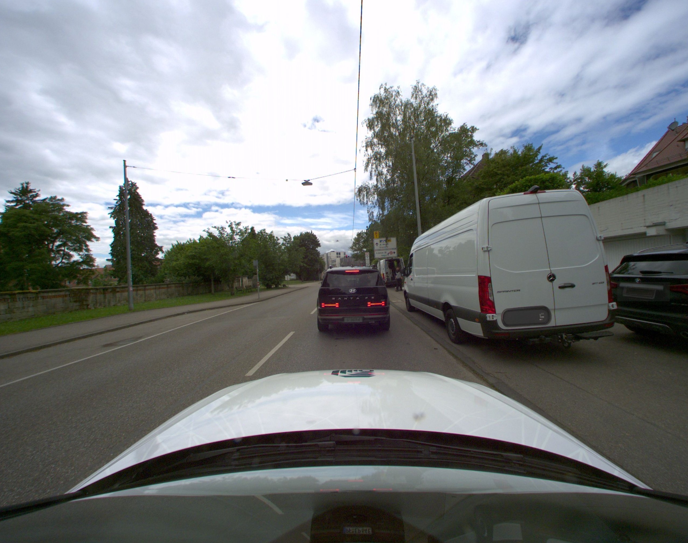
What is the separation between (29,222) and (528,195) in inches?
2088

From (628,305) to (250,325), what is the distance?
8.77 meters

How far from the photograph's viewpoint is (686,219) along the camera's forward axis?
6.93 metres

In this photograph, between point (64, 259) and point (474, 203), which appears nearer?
point (474, 203)

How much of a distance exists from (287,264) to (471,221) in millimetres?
31554

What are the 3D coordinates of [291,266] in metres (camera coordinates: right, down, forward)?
(-7.12, -0.67, 35.96)

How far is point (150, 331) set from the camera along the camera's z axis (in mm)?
9101

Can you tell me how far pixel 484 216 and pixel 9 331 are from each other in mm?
15408

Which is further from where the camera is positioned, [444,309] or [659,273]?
[444,309]

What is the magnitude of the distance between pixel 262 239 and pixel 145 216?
101ft

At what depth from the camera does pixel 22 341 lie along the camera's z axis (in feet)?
26.6

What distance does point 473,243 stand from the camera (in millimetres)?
4157

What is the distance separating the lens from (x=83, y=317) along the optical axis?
12516 millimetres

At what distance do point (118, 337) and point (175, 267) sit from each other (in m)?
22.3

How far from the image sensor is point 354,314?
618 centimetres

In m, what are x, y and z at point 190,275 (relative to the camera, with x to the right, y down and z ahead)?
(-16.14, 0.41, 27.87)

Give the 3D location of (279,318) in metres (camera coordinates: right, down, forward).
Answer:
(-2.26, 1.63, 9.28)

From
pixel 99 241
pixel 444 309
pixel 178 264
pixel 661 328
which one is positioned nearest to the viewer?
pixel 661 328

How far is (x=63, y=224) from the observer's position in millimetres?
37716

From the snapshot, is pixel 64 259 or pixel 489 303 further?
pixel 64 259

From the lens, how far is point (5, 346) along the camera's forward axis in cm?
745

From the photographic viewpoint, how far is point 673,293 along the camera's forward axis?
146 inches

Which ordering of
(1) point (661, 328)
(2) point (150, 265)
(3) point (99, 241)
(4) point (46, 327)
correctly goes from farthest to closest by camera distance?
(2) point (150, 265) > (3) point (99, 241) > (4) point (46, 327) > (1) point (661, 328)
